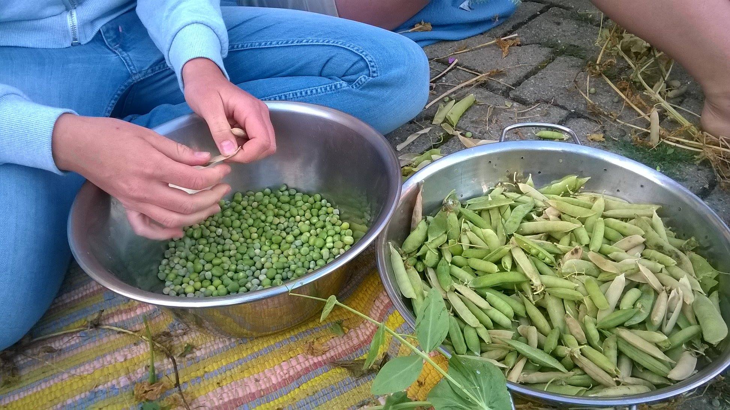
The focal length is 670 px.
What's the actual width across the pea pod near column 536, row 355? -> I'd put it at 1.4cm.
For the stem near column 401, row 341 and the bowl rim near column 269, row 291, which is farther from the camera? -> The bowl rim.
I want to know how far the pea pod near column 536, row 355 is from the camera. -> The camera is 70.1cm from the pea pod near column 536, row 355.
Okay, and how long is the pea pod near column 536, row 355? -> Roughly 7.3cm.
